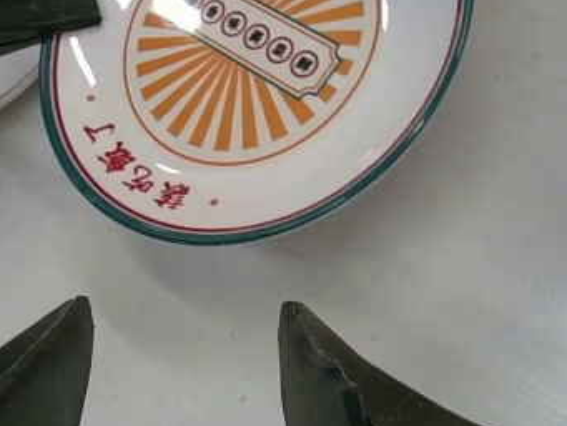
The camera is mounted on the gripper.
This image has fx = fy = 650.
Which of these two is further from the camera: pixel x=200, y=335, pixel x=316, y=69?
pixel x=200, y=335
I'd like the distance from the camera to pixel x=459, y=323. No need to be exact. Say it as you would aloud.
thirty centimetres
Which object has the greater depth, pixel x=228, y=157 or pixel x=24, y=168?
pixel x=24, y=168
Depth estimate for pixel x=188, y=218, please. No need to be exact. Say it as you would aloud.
twenty-eight centimetres
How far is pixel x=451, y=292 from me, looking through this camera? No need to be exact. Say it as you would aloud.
thirty-one centimetres
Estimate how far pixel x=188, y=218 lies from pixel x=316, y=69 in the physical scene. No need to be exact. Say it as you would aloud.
nine centimetres
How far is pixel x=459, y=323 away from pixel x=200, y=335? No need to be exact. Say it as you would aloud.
thirteen centimetres
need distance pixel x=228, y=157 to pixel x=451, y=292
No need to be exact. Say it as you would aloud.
twelve centimetres
